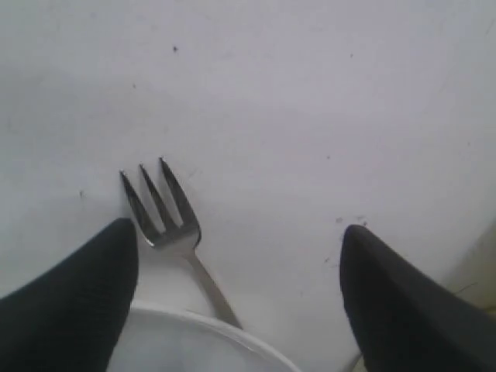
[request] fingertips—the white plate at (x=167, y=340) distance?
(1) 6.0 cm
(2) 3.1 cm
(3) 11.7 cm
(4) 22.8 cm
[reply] 3
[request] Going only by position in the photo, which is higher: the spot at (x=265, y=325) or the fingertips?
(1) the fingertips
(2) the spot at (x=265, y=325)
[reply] 1
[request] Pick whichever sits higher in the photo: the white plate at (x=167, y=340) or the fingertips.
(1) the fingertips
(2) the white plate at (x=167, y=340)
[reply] 1
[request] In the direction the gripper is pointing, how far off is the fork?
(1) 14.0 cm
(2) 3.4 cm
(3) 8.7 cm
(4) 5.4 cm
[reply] 4
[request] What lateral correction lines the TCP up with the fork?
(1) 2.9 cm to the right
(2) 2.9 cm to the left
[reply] 2
